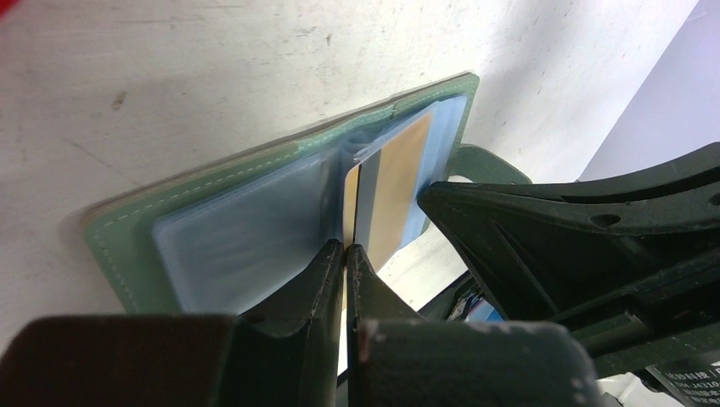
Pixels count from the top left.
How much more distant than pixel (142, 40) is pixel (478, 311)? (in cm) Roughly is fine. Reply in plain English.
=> The additional distance from the camera to pixel (478, 311), beyond pixel (142, 40), is 47 centimetres.
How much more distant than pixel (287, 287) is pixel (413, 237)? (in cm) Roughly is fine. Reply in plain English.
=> The additional distance from the camera to pixel (413, 237), beyond pixel (287, 287), is 12 centimetres.
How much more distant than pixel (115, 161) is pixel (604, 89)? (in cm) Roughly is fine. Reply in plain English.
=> The additional distance from the camera to pixel (604, 89), beyond pixel (115, 161), is 29 centimetres.
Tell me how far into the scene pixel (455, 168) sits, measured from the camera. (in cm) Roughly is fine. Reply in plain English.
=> Pixel (455, 168) sits 20 centimetres from the camera.
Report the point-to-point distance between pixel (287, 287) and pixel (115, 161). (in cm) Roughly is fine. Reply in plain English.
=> Measured point to point, pixel (287, 287) and pixel (115, 161) are 5 centimetres apart.
